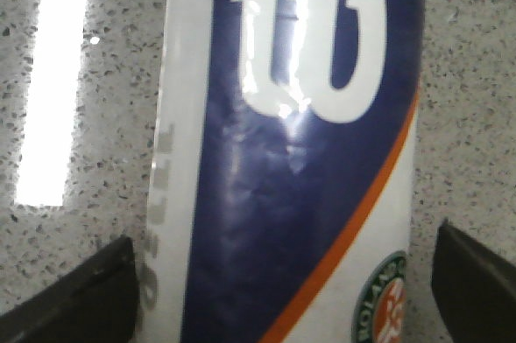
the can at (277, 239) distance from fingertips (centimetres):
4.0
